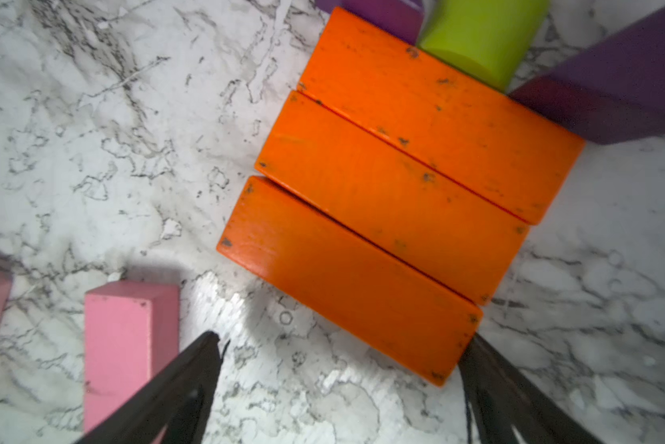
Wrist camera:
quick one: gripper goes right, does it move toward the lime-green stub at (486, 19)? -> yes
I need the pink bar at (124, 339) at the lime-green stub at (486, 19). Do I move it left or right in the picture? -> right
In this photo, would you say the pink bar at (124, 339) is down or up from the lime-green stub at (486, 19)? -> down
